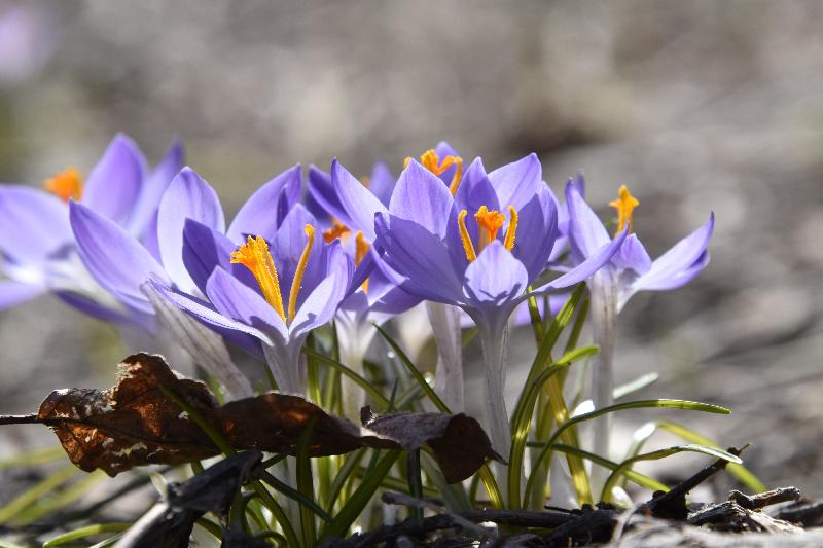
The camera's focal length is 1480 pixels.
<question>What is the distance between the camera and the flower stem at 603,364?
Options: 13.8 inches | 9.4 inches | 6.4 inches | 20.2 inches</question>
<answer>13.8 inches</answer>
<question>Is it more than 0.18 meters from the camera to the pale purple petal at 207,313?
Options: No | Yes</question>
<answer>Yes</answer>
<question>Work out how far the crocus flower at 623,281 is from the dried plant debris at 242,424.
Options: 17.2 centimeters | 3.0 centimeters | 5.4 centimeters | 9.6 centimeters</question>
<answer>9.6 centimeters</answer>
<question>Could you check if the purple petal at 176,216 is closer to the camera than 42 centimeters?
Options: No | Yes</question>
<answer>Yes</answer>
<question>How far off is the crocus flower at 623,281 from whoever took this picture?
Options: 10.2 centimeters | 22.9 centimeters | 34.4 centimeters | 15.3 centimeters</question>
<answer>34.4 centimeters</answer>
